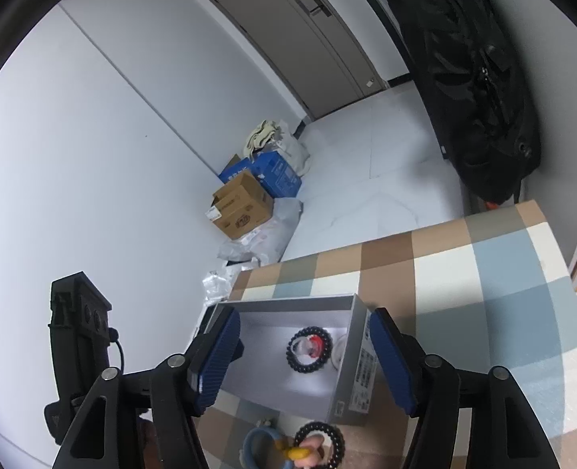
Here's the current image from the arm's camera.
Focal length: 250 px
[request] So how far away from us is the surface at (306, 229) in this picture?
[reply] about 45.4 inches
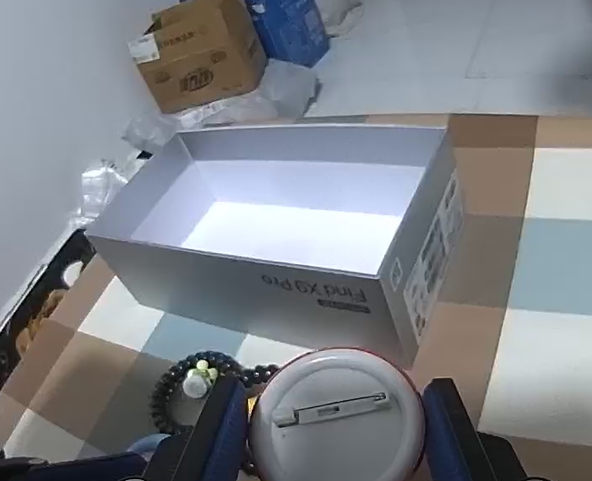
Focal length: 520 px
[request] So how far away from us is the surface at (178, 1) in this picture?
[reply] about 51.7 inches
